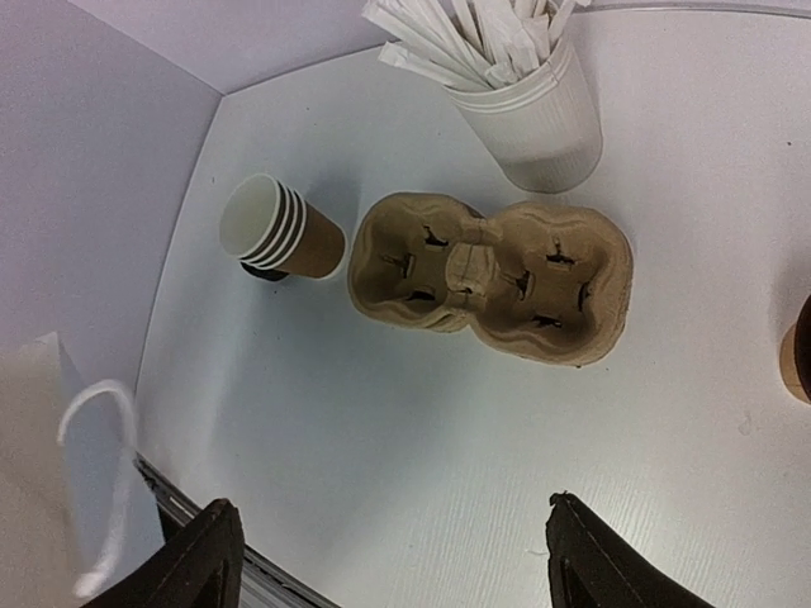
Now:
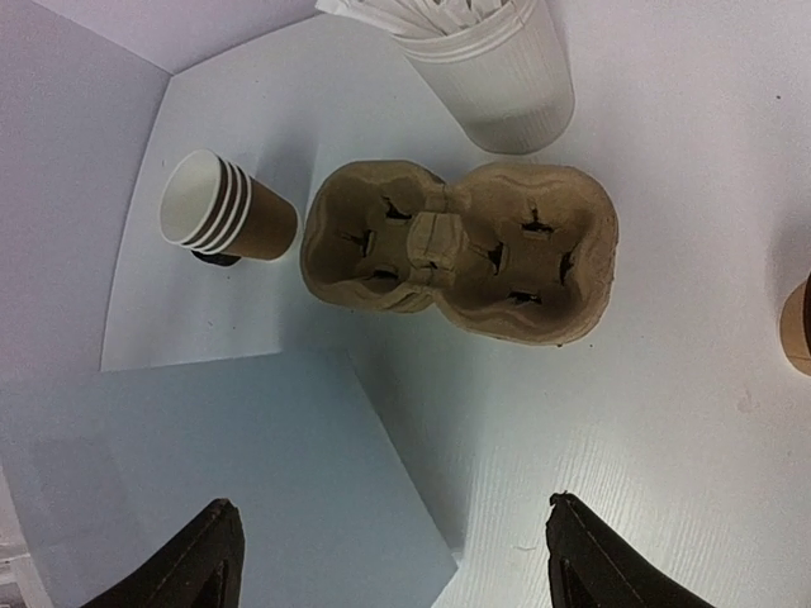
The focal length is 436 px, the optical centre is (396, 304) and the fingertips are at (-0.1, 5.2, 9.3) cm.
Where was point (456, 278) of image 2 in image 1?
[488, 302]
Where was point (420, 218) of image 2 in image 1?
[457, 248]
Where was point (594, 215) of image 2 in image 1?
[610, 253]
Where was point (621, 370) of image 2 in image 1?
[632, 392]
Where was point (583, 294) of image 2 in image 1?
[597, 322]
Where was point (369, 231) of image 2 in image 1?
[409, 254]
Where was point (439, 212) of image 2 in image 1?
[475, 244]
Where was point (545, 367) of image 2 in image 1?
[563, 386]
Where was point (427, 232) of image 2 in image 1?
[464, 261]
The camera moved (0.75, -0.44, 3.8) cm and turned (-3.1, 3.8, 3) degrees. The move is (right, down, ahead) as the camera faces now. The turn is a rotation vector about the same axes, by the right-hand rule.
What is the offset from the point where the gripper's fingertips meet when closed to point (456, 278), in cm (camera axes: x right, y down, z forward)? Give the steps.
In image 1: (488, 302)
Lens distortion: small
Corrected for the turn = (488, 302) rotated by (3.1, -3.8, -3) degrees = (457, 275)
Shift in y = 275 - 278 = -3 px, too small to triangulate
Depth by eye ≈ 26.5 cm
Right of the camera = (x - centre x) · depth / focal length = (456 - 396) · 26.5 / 436 = 3.6 cm
Down from the camera = (y - centre y) · depth / focal length = (278 - 304) · 26.5 / 436 = -1.6 cm
From the fingertips = (right, down, depth) - fingertips = (3.6, -1.6, 26.5) - (-0.1, 5.2, 9.3) = (3.7, -6.8, 17.2) cm
Would the fingertips close on that exact spot? no
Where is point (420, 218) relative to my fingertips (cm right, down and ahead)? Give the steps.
In image 1: (457, 248)
Lens distortion: small
Corrected for the turn = (457, 248) rotated by (3.1, -3.8, -3) degrees = (425, 222)
Shift in x = 425 - 420 = 5 px, too small to triangulate
Depth by eye ≈ 27.1 cm
Right of the camera = (x - centre x) · depth / focal length = (420 - 396) · 27.1 / 436 = 1.5 cm
Down from the camera = (y - centre y) · depth / focal length = (218 - 304) · 27.1 / 436 = -5.3 cm
From the fingertips = (right, down, depth) - fingertips = (1.5, -5.3, 27.1) - (-0.1, 5.2, 9.3) = (1.6, -10.5, 17.8) cm
Would the fingertips close on that exact spot? no
